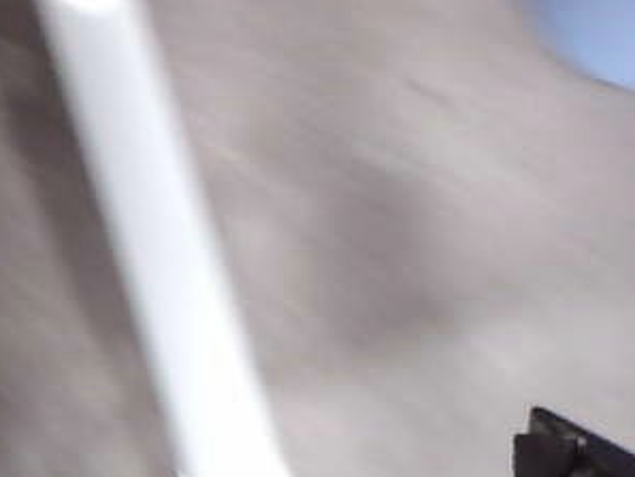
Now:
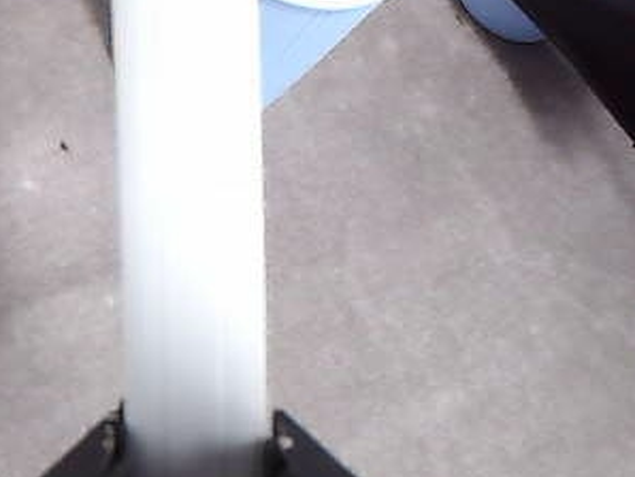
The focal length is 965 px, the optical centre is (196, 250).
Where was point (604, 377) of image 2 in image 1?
out of view
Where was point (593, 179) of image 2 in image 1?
out of view
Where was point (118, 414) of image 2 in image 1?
on the gripper
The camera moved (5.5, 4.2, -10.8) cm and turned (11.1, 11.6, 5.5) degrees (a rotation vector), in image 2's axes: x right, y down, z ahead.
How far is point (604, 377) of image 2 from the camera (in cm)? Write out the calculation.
Same point in image 1: out of view, so can't triangulate
Depth ≈ 37.6 cm
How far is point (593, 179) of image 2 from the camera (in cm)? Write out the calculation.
Same point in image 1: out of view, so can't triangulate
Depth ≈ 41.1 cm
